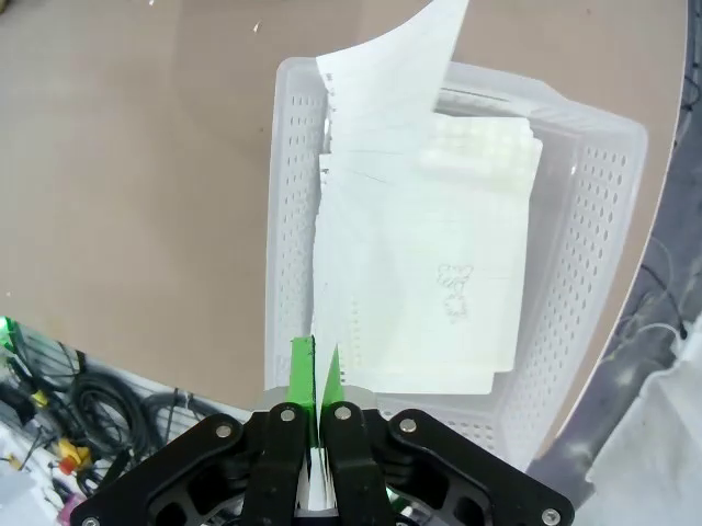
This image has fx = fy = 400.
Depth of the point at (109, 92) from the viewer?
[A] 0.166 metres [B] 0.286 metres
B
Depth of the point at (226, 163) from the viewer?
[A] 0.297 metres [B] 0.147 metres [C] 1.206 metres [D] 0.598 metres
A
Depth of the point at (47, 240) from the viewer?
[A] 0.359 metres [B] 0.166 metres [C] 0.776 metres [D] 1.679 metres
A
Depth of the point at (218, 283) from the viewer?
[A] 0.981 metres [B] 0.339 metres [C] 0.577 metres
B
